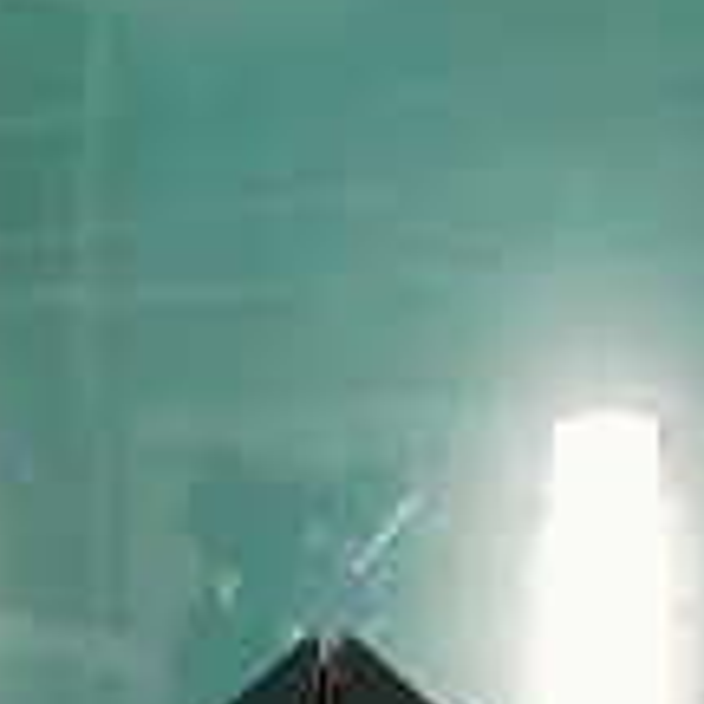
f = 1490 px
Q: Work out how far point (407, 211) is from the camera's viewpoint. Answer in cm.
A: 43.1 centimetres
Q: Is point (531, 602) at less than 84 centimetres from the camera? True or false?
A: true
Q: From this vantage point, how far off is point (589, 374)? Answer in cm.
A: 39.9 centimetres
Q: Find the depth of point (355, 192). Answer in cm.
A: 44.0 centimetres
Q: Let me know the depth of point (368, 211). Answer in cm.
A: 43.7 centimetres
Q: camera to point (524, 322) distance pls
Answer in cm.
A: 41.0 centimetres
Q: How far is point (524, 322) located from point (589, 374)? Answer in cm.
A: 2.4 centimetres
